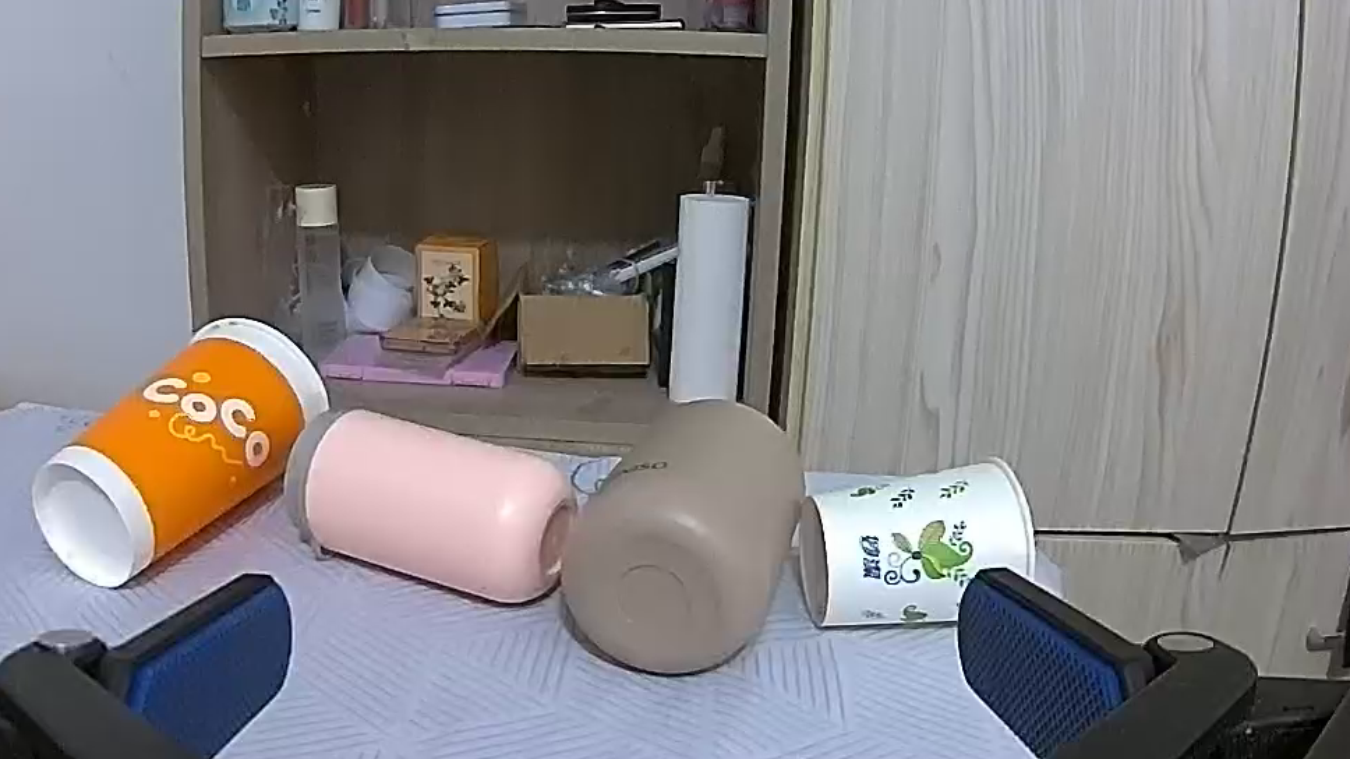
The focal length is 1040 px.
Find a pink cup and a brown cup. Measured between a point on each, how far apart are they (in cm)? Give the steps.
Pink cup: pixel (433, 505), depth ≈ 39.0 cm
Brown cup: pixel (684, 554), depth ≈ 33.2 cm
Offset in the image plane ≈ 9.3 cm
Depth offset = 39.0 - 33.2 = 5.8 cm
Straight-line distance = sqrt(offset in the image plane^2 + depth offset^2) = sqrt(9.3^2 + 5.8^2) = 11.0 cm
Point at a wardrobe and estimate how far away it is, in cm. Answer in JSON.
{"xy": [1262, 80], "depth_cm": 65.0}
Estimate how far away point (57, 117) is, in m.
1.149
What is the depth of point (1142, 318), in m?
0.708
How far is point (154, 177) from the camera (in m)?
1.162
